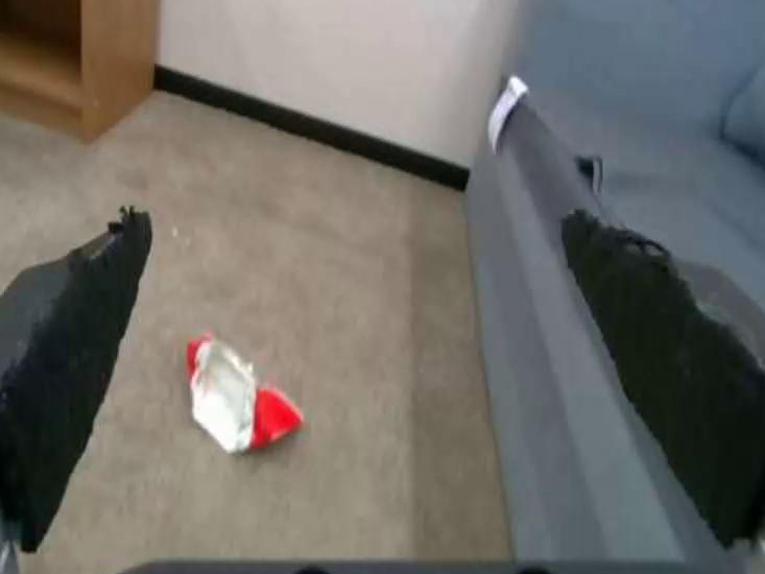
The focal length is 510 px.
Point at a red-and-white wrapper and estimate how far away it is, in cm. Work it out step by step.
Position in the image: (245, 414)
Edges: (202, 426), (253, 375)
Span in the image = sqrt((253 - 202)^2 + (426 - 375)^2) = 72 px
True span ≈ 8.6 cm
Depth = focal length * true span / span in the image = 510 * 8.6 / 72 = 60.9 cm
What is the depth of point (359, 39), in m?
1.21
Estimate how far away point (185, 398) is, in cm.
64.5
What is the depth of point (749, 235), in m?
0.53
